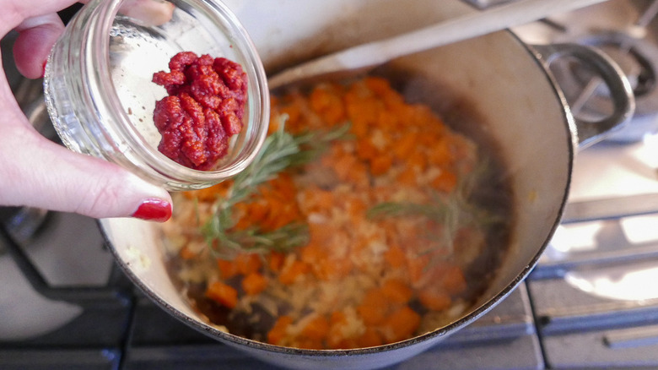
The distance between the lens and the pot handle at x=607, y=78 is 32.8 cm.
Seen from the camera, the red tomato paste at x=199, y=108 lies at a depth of 24.6 cm.
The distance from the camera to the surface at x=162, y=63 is 27.4 cm.
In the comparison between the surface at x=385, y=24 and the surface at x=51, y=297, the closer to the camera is the surface at x=51, y=297.
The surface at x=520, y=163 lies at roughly 36.2 cm from the camera.
